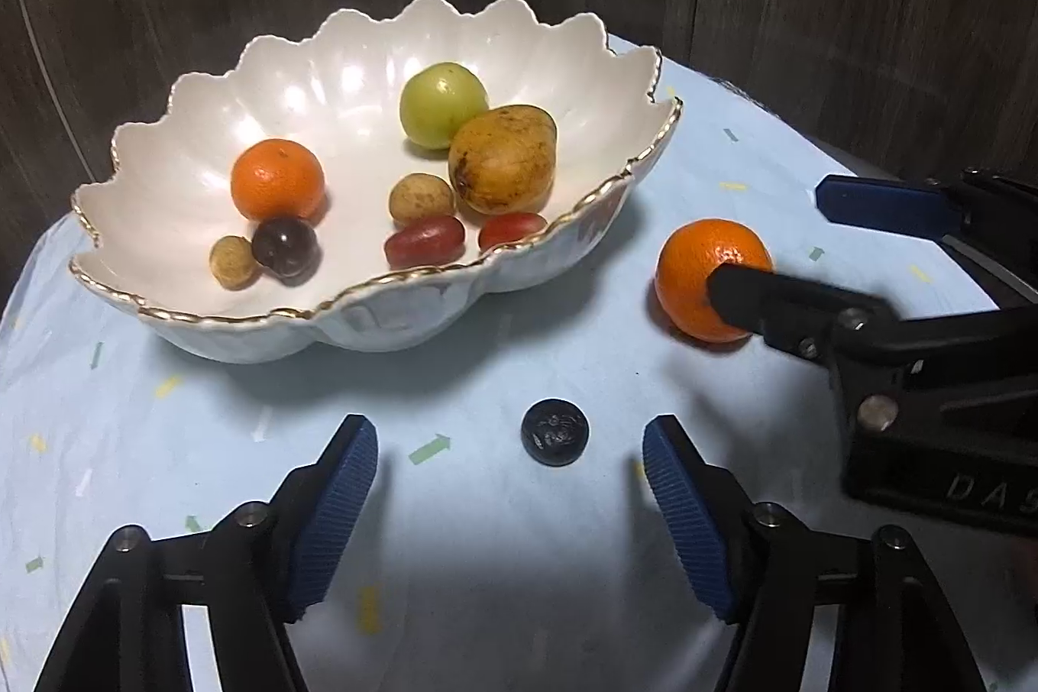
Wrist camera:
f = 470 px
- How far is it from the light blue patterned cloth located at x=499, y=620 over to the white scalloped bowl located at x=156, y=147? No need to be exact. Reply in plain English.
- Close to 275 mm.
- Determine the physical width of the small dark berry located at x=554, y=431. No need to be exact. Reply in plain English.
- 21 mm or so.
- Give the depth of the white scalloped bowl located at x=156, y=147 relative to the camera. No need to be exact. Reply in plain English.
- That's 198 mm.
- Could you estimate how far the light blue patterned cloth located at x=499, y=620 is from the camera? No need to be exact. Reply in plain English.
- Depth: 107 mm.
